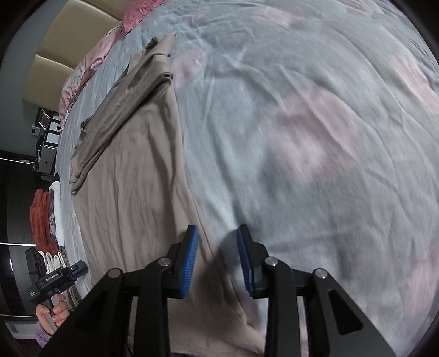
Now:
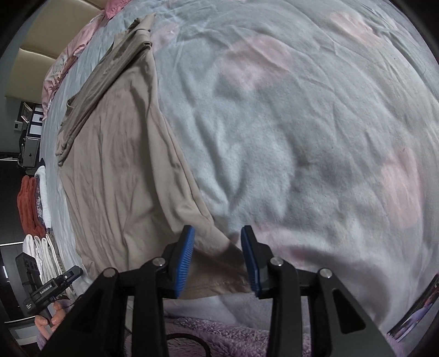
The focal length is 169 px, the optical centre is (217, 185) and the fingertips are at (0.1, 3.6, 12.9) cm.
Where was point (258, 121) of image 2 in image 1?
[311, 230]
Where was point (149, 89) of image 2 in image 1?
[172, 149]
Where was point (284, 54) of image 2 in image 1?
[350, 128]
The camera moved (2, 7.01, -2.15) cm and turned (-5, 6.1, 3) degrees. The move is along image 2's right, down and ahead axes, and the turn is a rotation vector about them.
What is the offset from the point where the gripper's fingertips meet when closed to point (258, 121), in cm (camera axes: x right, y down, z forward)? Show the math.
Match in image 1: (311, 230)
Lens distortion: too large to triangulate
Depth by eye ≈ 12.7 cm
Right of the camera ≈ 3.3 cm
Down from the camera ≈ -5.2 cm
Offset = (right, down, depth) - fingertips = (3.3, -5.2, 12.7) - (0.1, 3.6, 12.9) = (3.2, -8.8, -0.2) cm
Would closing now pinch that exact spot? no
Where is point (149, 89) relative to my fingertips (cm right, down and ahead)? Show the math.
Match in image 1: (172, 149)
Lens distortion: too large to triangulate
Depth by eye ≈ 17.1 cm
Right of the camera ≈ -8.3 cm
Down from the camera ≈ -11.8 cm
Offset = (right, down, depth) - fingertips = (-8.3, -11.8, 17.1) - (0.1, 3.6, 12.9) = (-8.4, -15.4, 4.2) cm
Would closing now pinch that exact spot? no
